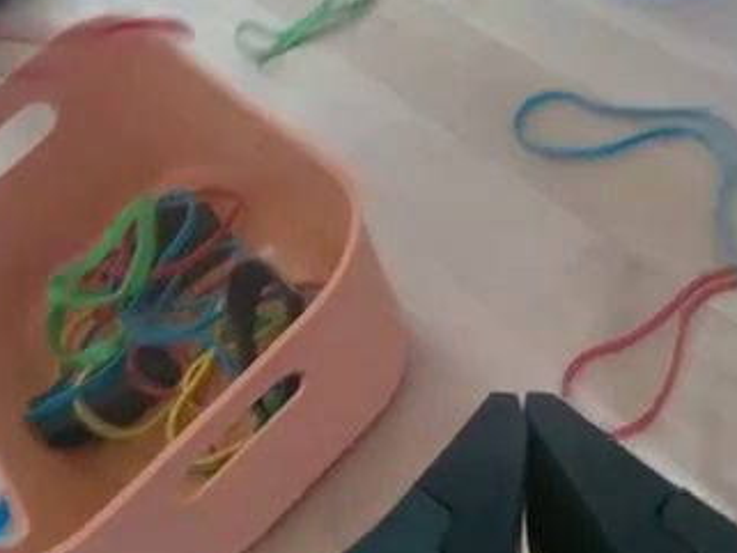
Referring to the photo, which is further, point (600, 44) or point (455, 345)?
point (600, 44)

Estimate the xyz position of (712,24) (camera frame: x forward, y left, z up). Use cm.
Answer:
(29.5, -13.9, 10.2)

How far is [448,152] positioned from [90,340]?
17.1 centimetres

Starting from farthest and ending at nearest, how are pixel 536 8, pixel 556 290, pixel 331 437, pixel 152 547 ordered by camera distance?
pixel 536 8 > pixel 556 290 > pixel 331 437 > pixel 152 547

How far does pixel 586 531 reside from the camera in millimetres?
73

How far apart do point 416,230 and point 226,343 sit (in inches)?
3.35

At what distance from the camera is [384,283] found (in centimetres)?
22.8

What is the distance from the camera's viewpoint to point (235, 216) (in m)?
0.335

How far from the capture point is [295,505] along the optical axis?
0.255 metres

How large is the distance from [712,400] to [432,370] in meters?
0.094

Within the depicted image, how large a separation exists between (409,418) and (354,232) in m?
0.083

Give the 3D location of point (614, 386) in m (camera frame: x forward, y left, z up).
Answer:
(0.231, -0.079, -0.035)

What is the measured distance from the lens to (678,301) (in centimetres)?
23.8

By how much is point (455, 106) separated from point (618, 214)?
0.096 meters

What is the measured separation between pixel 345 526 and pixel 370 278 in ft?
0.287

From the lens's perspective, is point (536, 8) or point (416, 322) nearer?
point (416, 322)

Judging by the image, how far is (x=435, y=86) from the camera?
0.340 m

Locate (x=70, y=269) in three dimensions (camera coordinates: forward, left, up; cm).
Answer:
(35.2, 13.2, 0.2)

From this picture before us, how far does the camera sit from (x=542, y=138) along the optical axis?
0.978ft

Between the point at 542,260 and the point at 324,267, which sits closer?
the point at 542,260

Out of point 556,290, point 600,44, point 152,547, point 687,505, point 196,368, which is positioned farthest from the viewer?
point 600,44

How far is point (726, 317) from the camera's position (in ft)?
0.747

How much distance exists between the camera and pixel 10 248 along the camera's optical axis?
13.66 inches
